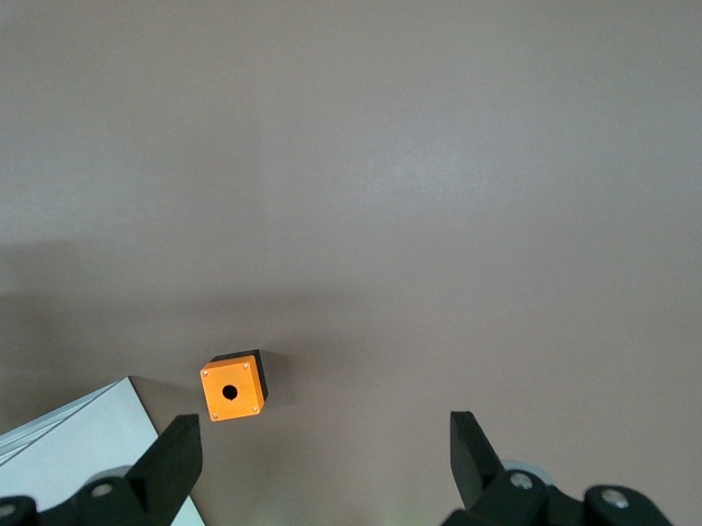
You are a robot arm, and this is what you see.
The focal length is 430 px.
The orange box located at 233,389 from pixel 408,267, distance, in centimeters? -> 30.9 centimeters
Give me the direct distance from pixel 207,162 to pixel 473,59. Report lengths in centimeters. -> 41.0 centimeters
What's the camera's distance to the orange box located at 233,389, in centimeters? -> 60.3 centimeters
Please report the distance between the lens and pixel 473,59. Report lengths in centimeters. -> 60.0 centimeters
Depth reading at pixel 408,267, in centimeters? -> 63.4 centimeters
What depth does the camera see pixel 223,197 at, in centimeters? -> 62.7 centimeters
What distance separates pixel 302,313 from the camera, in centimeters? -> 64.4 centimeters
